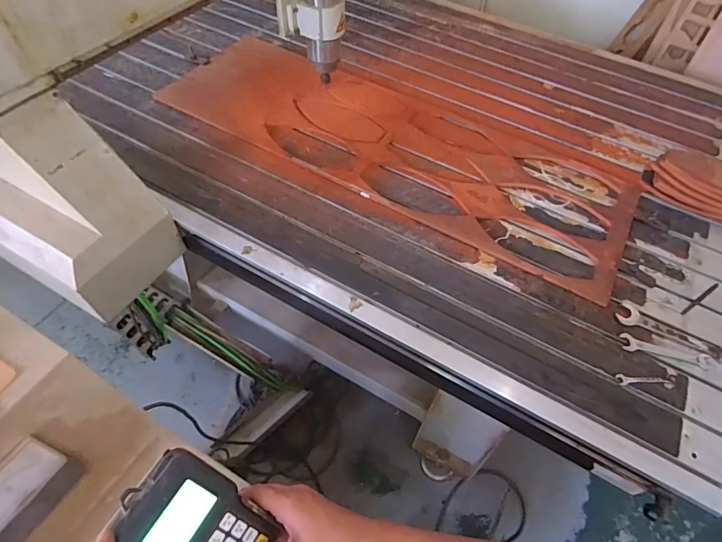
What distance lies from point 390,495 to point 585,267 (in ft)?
3.18

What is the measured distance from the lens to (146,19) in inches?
39.06

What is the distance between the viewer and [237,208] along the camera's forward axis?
1112 mm

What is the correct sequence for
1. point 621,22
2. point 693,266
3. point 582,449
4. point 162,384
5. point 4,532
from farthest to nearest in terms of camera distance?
point 621,22
point 162,384
point 693,266
point 582,449
point 4,532

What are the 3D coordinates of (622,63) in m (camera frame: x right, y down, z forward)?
(0.949, -0.750, 1.548)

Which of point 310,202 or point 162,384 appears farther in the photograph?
point 162,384

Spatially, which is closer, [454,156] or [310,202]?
[310,202]

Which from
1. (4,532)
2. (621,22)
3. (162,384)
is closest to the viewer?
(4,532)

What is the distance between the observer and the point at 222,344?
145.1 centimetres

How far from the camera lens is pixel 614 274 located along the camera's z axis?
3.336 ft

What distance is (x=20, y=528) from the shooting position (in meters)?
0.49

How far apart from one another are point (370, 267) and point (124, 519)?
0.71m

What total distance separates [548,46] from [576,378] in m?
1.32

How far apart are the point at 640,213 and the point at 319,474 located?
48.64 inches

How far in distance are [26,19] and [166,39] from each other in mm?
818

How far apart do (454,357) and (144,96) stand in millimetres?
1202

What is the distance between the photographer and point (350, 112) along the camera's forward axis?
4.398 feet

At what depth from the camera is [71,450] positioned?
53.4cm

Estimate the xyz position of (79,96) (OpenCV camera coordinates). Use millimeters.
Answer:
(-833, -519, 1333)

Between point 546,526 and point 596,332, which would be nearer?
point 596,332

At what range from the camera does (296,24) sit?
3.962 feet

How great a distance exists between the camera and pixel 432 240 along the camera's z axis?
3.569 ft

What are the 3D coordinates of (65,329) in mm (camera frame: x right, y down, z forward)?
(-1148, 229, 1752)
